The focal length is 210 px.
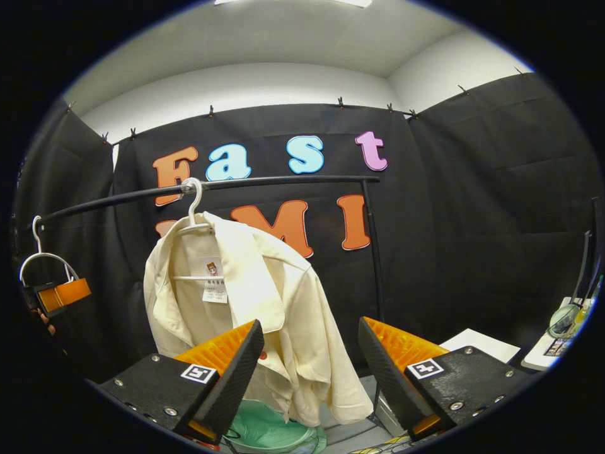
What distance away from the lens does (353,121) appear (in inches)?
46.41

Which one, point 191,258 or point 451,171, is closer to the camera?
point 191,258

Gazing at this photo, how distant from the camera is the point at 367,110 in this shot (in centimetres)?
122.2

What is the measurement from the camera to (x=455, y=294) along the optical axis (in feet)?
3.133

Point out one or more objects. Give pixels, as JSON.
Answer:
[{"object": "shirt", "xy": [254, 315]}, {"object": "hamper", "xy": [270, 432]}]

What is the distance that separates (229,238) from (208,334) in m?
0.270

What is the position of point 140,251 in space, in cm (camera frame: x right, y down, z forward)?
(-90.6, 14.5, 85.0)

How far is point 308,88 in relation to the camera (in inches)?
48.83

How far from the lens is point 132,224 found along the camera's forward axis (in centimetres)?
83.3

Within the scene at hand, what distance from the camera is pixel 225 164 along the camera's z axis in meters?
1.015

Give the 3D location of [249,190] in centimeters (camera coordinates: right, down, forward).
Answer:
(-26.8, -21.0, 99.3)

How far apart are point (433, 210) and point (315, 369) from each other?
1.298 metres

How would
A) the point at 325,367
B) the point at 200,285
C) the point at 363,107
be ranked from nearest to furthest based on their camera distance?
the point at 325,367 → the point at 200,285 → the point at 363,107

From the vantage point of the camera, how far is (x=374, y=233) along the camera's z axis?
522mm

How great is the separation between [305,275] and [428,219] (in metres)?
1.186

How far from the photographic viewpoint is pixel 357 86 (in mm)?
1326

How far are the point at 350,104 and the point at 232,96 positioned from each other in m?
0.882

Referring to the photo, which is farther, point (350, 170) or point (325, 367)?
point (350, 170)
